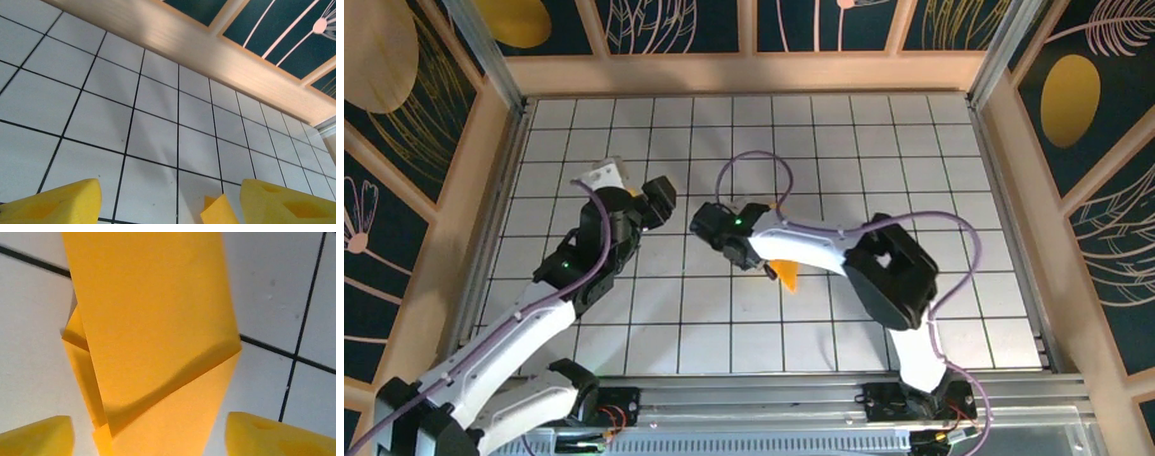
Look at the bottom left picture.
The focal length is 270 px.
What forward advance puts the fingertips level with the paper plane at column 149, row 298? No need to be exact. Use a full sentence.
Measured along the approach axis, the fingertips are short of the paper plane at column 149, row 298 by 0.06 meters.

